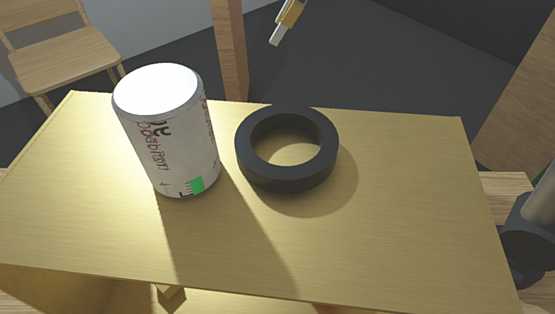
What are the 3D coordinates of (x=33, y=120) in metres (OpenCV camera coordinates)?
(-1.467, -0.223, 2.042)

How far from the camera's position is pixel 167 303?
0.561 metres

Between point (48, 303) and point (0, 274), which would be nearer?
point (0, 274)

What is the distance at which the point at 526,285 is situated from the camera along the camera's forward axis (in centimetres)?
54.9

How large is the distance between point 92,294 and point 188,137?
15.67 inches

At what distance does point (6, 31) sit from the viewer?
1621 millimetres

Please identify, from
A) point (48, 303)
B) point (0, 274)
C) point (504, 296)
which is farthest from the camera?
point (48, 303)

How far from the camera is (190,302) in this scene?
0.561 m

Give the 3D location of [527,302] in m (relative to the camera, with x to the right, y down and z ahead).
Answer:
(0.409, 0.239, 0.556)

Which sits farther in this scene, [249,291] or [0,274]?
[0,274]

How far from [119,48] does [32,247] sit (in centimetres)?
239.5

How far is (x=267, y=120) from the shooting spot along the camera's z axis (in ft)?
1.243

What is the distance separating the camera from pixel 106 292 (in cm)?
56.3

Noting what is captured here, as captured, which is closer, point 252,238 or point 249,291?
point 249,291

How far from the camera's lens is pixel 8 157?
1.848 meters

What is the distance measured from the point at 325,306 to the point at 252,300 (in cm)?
12.0

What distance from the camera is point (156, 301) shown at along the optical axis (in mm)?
563

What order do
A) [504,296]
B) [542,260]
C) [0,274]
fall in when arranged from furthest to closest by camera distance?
[542,260] > [0,274] > [504,296]

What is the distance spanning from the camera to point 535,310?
0.548 m

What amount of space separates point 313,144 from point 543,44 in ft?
4.530

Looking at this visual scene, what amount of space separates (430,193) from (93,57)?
1755mm

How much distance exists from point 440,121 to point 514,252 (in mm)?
278

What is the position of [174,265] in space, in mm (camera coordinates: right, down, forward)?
(-89, 93, 292)
